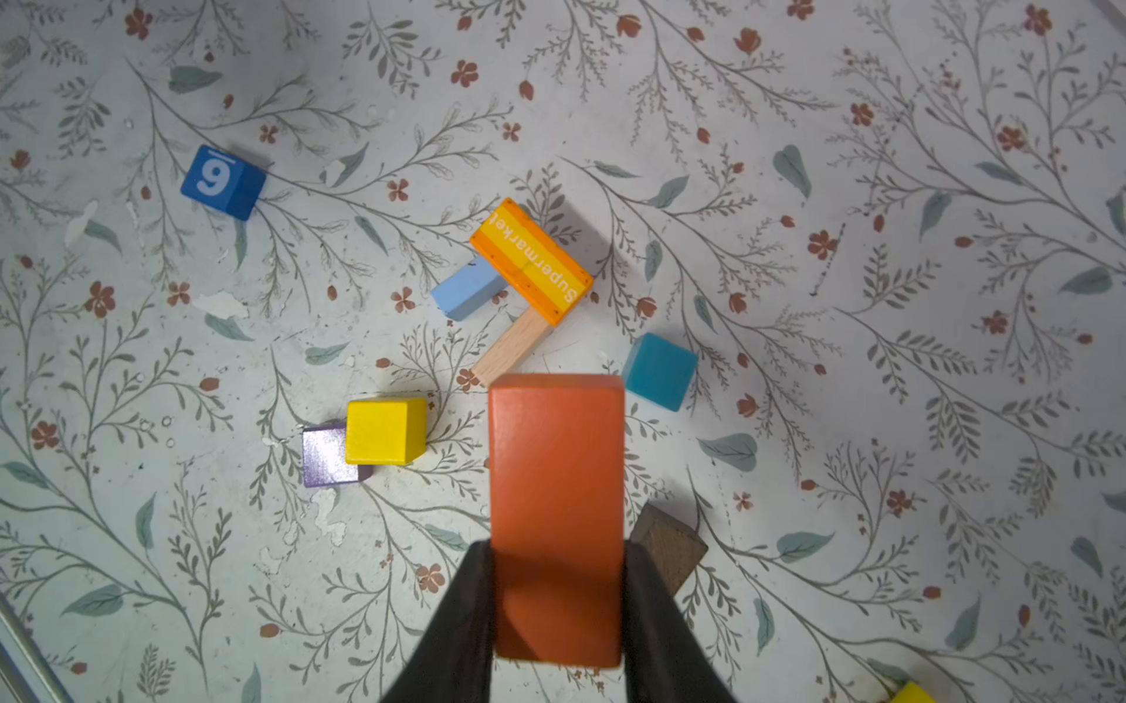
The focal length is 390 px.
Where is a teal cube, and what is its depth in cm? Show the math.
Location: (658, 371)
Endpoints: (628, 357), (689, 384)
Span in pixels = √((689 − 628)² + (384 − 357)²) = 67 px
True span ≈ 3.3 cm
Distance = focal length × true span / span in pixels = 390 × 3.3 / 67 = 19.2 cm
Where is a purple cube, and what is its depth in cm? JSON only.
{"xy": [326, 456], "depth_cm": 20.8}
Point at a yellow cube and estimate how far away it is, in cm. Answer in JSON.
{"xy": [385, 431], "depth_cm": 19.4}
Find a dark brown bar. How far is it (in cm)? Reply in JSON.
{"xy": [667, 548], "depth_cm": 19.7}
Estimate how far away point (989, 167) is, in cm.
23.6
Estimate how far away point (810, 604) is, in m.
0.216
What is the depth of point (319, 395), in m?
0.226
